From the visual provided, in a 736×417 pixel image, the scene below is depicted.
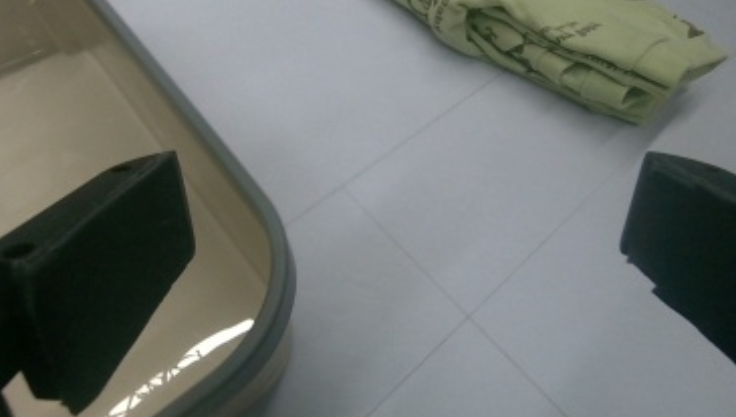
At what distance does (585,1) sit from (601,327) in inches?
8.25

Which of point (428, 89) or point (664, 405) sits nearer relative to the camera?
point (664, 405)

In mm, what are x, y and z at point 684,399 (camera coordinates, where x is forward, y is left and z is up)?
(187, -138, -84)

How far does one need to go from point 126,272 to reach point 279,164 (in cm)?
17.1

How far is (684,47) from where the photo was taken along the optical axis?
23.7cm

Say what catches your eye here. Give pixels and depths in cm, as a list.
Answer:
- beige tub [253, 216]: 13.3 cm

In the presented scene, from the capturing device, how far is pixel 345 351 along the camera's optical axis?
0.19 metres

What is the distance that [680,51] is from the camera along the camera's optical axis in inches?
9.11

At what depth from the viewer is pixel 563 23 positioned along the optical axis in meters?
0.26

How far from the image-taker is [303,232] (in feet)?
0.72

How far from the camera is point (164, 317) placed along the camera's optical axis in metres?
0.20

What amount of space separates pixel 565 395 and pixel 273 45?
0.843 feet

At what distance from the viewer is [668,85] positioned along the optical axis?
0.22m

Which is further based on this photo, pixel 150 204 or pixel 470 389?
pixel 470 389

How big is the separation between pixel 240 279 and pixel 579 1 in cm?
26.9

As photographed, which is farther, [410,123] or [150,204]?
[410,123]

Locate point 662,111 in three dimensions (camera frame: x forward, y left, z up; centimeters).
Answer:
(26.8, -18.4, 6.1)

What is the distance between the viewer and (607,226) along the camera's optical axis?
0.23 m
